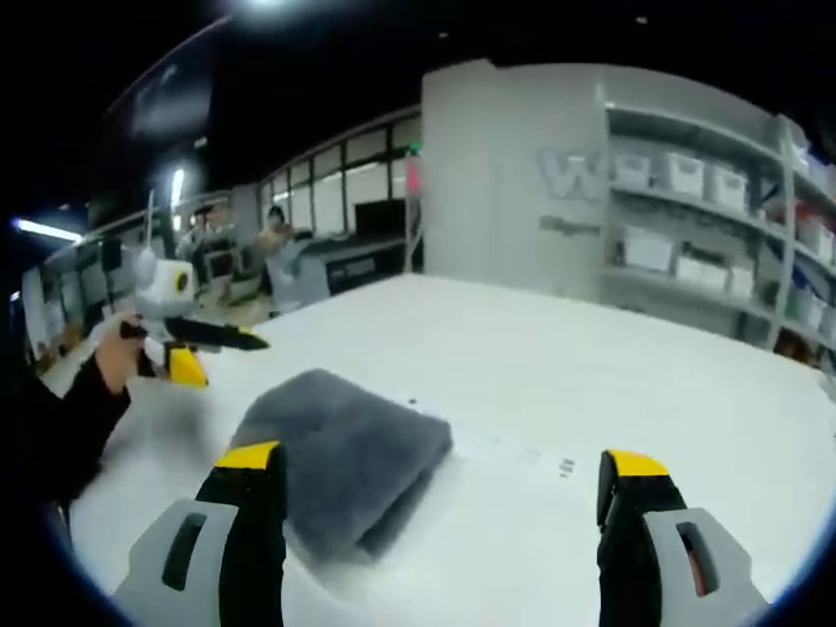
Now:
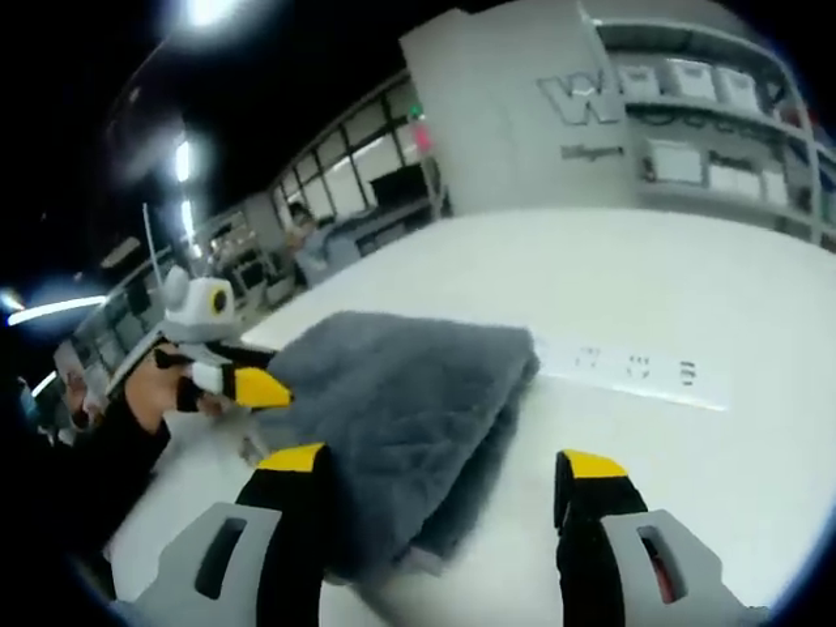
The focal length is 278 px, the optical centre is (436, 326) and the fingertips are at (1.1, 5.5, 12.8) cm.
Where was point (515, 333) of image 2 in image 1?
[439, 424]
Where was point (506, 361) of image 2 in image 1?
[427, 444]
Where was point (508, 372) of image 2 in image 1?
[428, 452]
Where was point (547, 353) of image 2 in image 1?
[463, 434]
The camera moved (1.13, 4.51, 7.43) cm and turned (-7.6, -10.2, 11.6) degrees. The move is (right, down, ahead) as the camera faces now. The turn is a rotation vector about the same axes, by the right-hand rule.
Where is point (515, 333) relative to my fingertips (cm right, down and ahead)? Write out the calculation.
Same point in image 1: (439, 424)
Lens distortion: too large to triangulate
Depth by eye ≈ 17.2 cm
Right of the camera = (x - centre x) × depth / focal length = (515 - 436) × 17.2 / 278 = 4.9 cm
Down from the camera = (y - centre y) × depth / focal length = (333 - 326) × 17.2 / 278 = 0.4 cm
From the fingertips = (right, down, depth) - fingertips = (4.9, 0.4, 17.2) - (1.1, 5.5, 12.8) = (3.8, -5.1, 4.4) cm
Is that point where the fingertips would close? no
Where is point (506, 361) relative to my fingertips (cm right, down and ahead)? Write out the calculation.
Same point in image 1: (427, 444)
Lens distortion: too large to triangulate
Depth by eye ≈ 15.2 cm
Right of the camera = (x - centre x) × depth / focal length = (506 - 436) × 15.2 / 278 = 3.8 cm
Down from the camera = (y - centre y) × depth / focal length = (361 - 326) × 15.2 / 278 = 1.9 cm
From the fingertips = (right, down, depth) - fingertips = (3.8, 1.9, 15.2) - (1.1, 5.5, 12.8) = (2.7, -3.6, 2.4) cm
Is that point where the fingertips would close? no
